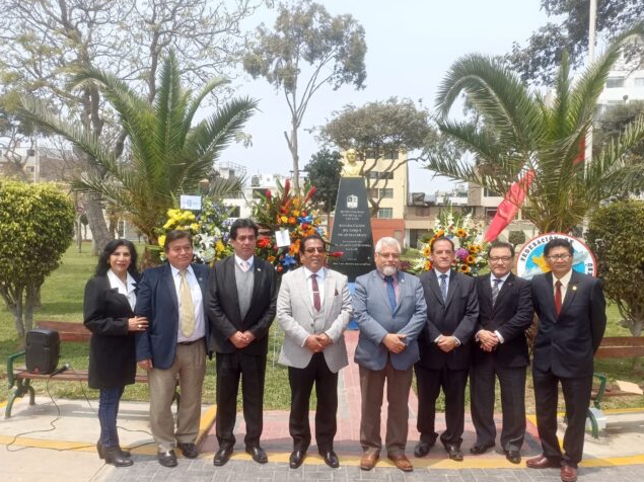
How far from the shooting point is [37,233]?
797 cm

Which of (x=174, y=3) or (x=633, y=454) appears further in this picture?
(x=174, y=3)

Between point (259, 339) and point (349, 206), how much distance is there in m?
7.38

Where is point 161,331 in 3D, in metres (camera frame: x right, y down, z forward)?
(-1.19, 0.68, 4.47)

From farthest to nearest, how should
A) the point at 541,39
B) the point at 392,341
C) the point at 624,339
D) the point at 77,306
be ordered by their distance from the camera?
the point at 541,39 → the point at 77,306 → the point at 624,339 → the point at 392,341

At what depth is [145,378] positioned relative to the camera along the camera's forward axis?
18.4ft

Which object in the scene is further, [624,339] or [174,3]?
[174,3]

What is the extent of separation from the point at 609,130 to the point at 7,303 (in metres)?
23.3

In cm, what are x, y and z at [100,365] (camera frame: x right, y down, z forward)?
(-165, 93, 449)

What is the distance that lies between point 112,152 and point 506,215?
646 cm

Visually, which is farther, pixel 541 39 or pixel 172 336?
pixel 541 39

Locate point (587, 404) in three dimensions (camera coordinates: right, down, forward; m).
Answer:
(1.96, 1.21, 4.38)

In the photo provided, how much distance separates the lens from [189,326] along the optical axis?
457 cm

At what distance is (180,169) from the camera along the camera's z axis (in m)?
8.75

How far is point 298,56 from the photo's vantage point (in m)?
33.3

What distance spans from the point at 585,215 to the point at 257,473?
5.40 meters

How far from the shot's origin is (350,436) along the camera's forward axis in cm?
529

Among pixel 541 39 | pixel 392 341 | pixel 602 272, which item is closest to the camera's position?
pixel 392 341

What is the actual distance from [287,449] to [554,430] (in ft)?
6.90

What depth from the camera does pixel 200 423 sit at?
518cm

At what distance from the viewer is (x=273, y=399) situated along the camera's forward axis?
6484mm

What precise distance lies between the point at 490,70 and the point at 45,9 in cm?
1697

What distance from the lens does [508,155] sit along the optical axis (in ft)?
25.4
